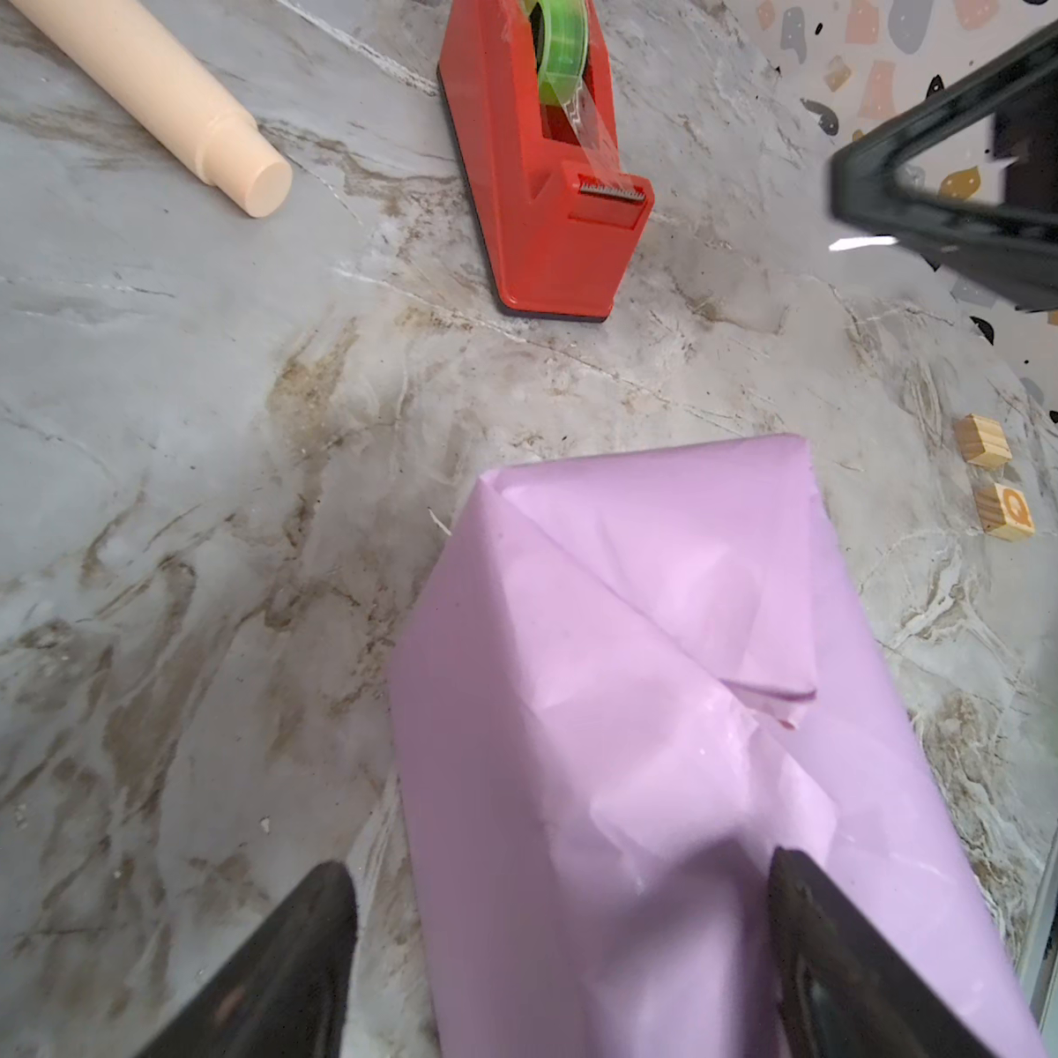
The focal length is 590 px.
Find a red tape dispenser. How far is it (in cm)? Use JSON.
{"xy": [524, 60], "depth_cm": 25.3}
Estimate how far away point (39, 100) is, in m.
0.225
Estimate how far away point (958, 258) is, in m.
0.162
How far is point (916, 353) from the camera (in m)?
0.435
